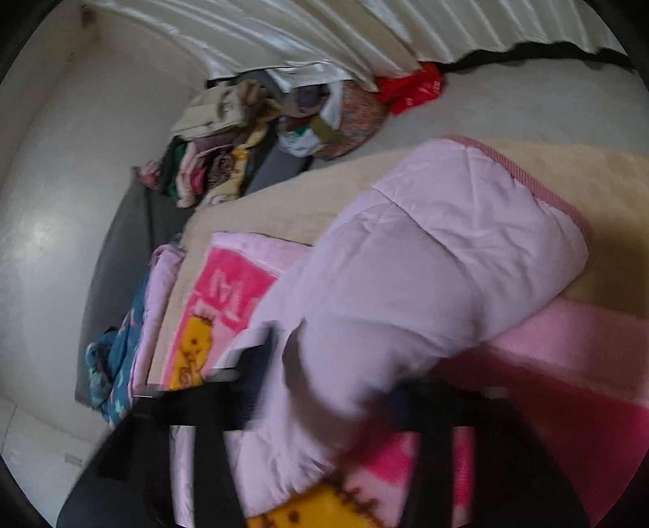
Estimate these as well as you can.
Input: How far away from the viewer does pixel column 117, row 262 sit (feet)?
Output: It's 4.7 feet away.
Input: Give me the depth of pixel column 459, row 331. I need it in feet.
Output: Roughly 0.3 feet.
Input: Depth comparison between pixel column 225, row 196 and pixel column 408, row 423: which is farther?
Output: Pixel column 225, row 196 is further away.
Input: How far away from the viewer does pixel column 131, row 211 sit (feet)?
Output: Approximately 4.8 feet.
Input: What is the Euclidean distance between pixel column 228, row 173 and pixel column 408, row 423 (feet)?
Output: Roughly 4.8 feet.
Input: Depth of pixel column 235, row 156 from the viewer (feet)?
Output: I'd estimate 4.2 feet.
Input: I'm checking: pixel column 228, row 173 further than 9.5 feet from the camera?
Output: no
